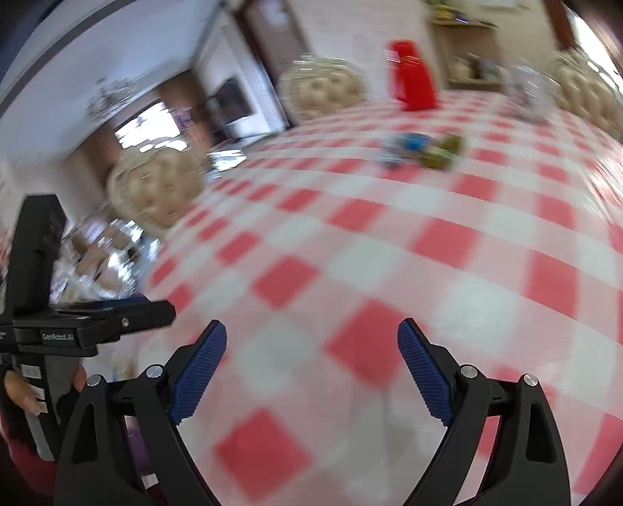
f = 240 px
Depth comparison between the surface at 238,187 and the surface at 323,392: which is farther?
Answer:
the surface at 238,187
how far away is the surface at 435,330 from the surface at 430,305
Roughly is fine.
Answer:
2 cm
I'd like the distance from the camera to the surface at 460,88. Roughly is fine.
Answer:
88 cm
